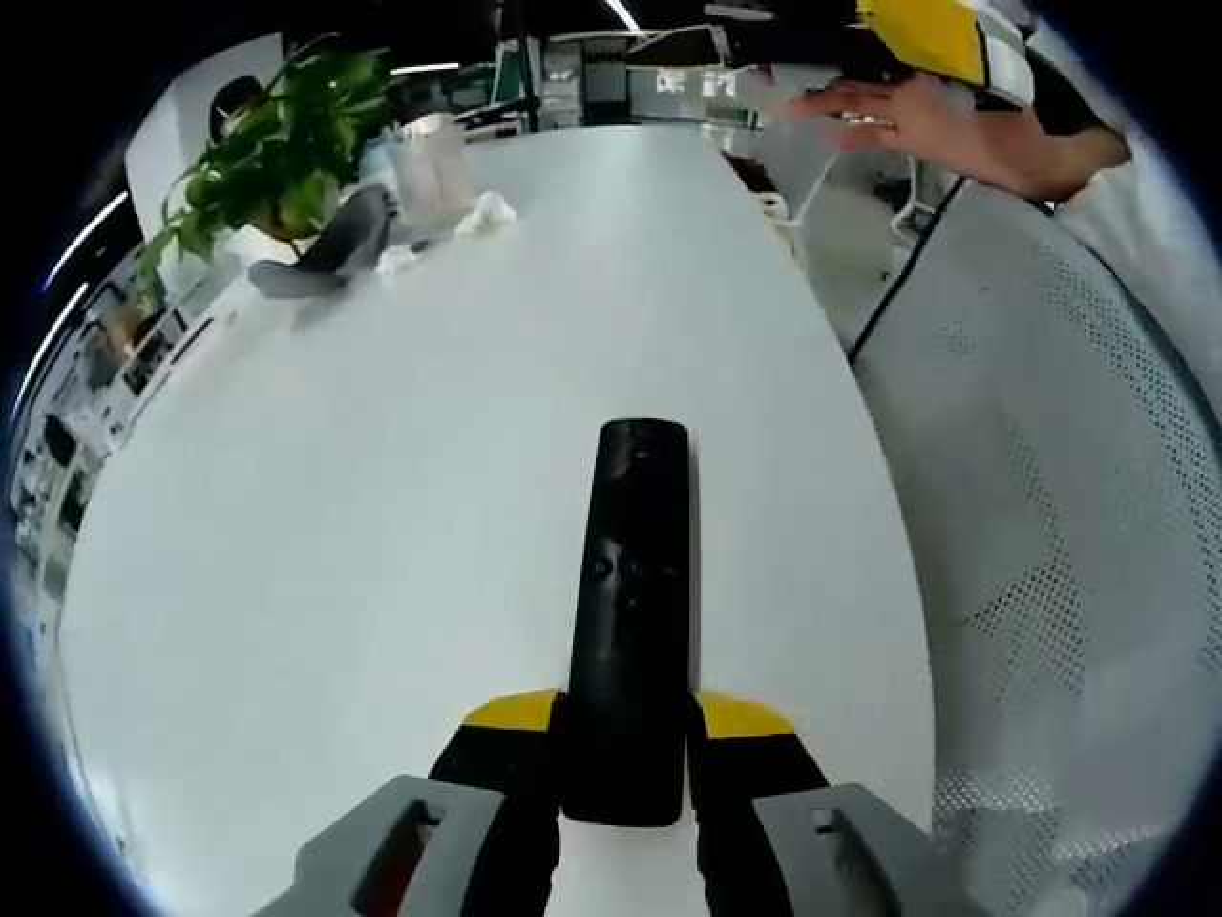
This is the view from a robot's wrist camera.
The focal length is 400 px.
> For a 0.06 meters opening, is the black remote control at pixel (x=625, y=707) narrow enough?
yes
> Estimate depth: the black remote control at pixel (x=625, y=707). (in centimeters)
It's about 10.2 centimeters away.
